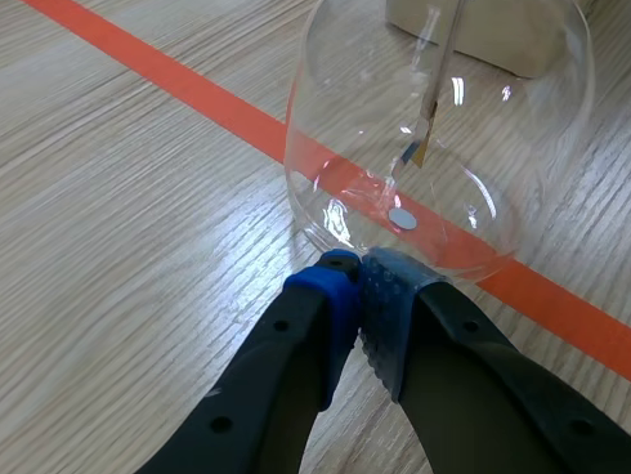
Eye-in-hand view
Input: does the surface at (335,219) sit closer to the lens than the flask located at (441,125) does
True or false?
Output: true
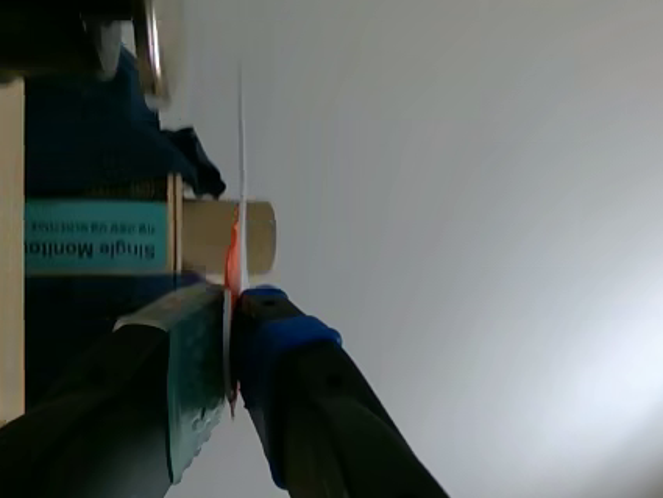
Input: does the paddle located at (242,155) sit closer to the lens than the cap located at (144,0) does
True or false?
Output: false
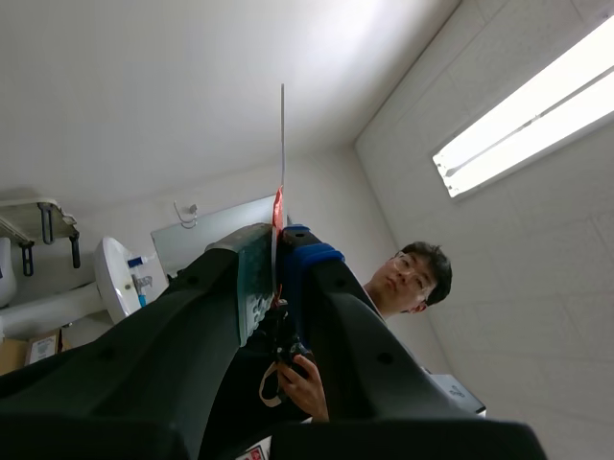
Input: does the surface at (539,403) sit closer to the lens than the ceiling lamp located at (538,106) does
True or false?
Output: false
